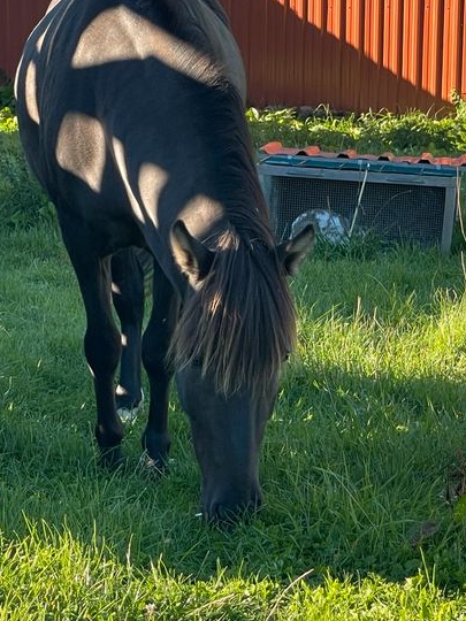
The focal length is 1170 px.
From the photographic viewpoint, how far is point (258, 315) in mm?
3496

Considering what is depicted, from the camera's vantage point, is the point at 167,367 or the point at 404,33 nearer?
the point at 167,367

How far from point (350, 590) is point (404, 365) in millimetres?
2336

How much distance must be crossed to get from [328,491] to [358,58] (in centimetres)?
1253

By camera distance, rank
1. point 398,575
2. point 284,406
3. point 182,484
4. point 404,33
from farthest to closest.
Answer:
point 404,33 > point 284,406 > point 182,484 > point 398,575

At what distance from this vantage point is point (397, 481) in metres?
4.42

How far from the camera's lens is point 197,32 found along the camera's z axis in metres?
4.53

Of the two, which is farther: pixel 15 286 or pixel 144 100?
pixel 15 286

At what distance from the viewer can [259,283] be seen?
3.52 meters

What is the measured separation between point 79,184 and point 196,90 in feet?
2.57

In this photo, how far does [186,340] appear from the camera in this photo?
358cm

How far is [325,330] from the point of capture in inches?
246

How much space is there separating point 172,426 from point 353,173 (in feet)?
12.8

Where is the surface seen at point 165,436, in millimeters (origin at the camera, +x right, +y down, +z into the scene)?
(-282, 524, 4834)

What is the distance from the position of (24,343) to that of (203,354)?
2733 mm

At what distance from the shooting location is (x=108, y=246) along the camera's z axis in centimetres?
489

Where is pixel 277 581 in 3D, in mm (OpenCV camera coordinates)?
(142, 856, 3664)

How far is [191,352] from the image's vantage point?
359 cm

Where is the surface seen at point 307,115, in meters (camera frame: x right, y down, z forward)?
(1.02, -2.67, 16.31)

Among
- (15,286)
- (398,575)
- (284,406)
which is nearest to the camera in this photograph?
(398,575)

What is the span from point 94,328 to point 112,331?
0.08 metres

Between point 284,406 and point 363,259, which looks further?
point 363,259

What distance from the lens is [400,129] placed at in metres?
13.6
